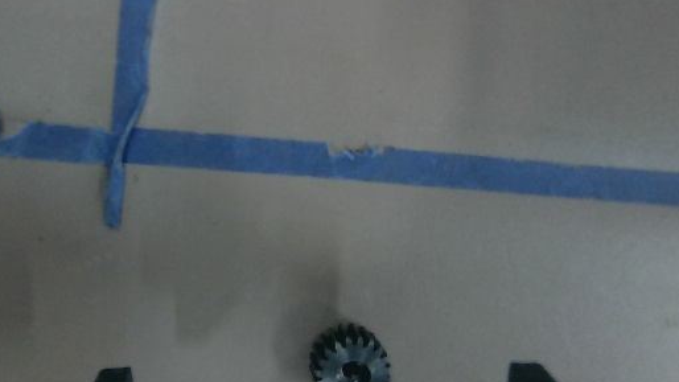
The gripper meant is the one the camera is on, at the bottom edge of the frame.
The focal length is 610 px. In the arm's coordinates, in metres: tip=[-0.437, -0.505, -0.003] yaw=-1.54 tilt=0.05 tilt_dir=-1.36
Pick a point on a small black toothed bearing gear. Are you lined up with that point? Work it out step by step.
Small black toothed bearing gear: at (350, 369)
Spot straight below the gripper: (314, 372)
Error right in the image ≈ 0.010 m
Error up in the image ≈ 0.000 m
Image right, in the arm's axes = (cos(yaw), sin(yaw)) = (cos(-1.54), sin(-1.54)) = (0.031, -1.000)
Image up, in the arm's axes = (-sin(yaw), cos(yaw)) = (1.000, 0.031)
Move = error right * image right + error up * image up = 0.010 * (0.031, -1.000) + 0.000 * (1.000, 0.031) = (0.000, -0.010) m
Goal = tip + move = (-0.437, -0.505) + (0.000, -0.010) = (-0.437, -0.515) m
Distance to move = sqrt(0.000^2 + (-0.010)^2) = 0.010 m
Lined up (within 0.02 m)? 0.010 < 0.02, so yes
